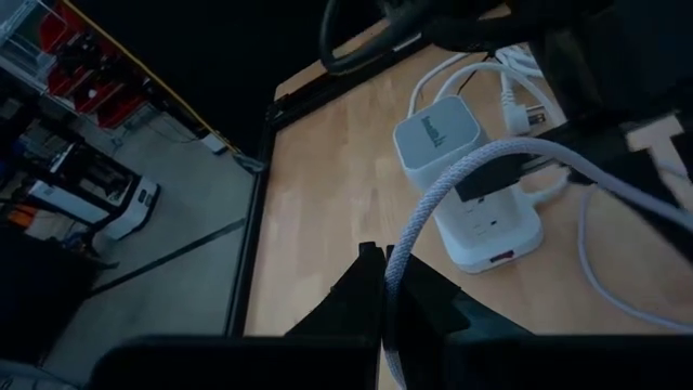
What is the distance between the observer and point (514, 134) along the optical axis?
15.47 inches

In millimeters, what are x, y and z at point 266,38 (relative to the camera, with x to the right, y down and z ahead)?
(-280, -546, 1191)

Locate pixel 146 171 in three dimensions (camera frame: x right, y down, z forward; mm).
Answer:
(-2168, -287, 3733)

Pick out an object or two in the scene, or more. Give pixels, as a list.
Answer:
- braided white cable (483, 153)

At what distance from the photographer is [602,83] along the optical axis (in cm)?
14.3

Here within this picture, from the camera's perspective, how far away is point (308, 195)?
55.3 cm

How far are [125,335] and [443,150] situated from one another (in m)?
2.678

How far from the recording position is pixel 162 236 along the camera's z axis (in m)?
2.739

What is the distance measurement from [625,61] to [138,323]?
271.5 cm

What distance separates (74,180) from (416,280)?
3436mm

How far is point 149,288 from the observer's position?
2.409 m

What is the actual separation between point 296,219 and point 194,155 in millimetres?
3112

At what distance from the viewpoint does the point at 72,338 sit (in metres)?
2.620

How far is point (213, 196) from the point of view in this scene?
2.644 metres

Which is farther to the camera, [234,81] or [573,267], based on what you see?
[234,81]

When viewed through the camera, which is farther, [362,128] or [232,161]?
[232,161]

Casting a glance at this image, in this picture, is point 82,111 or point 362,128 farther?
point 82,111

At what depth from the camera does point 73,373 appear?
2329 millimetres
